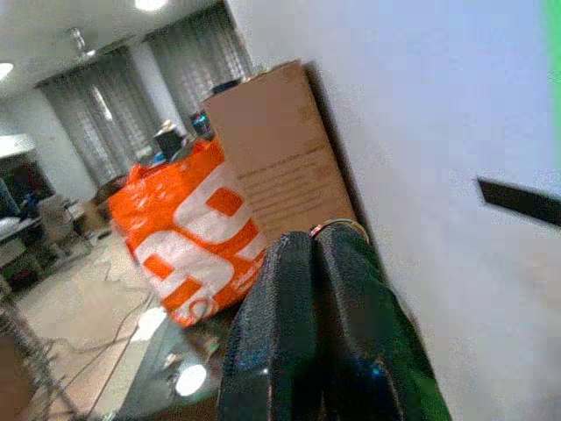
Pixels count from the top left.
Question: Based on this photo, what's the distance between the surface at (472, 238) and the surface at (432, 76) in metres?
Answer: ~0.105 m

Question: What distance is the surface at (182, 352) from the camera at in metres?
Answer: ~0.664 m

Question: From where the camera stands, is the surface at (432, 76) or the surface at (270, 313) closer?
Answer: the surface at (270, 313)

Question: Please compute the straight-line distance between the surface at (543, 184) and the surface at (182, 352). Measure in metres.
Answer: ~0.656 m

Question: Depth to the surface at (352, 188), please. Measure in metres.
Answer: ~0.586 m

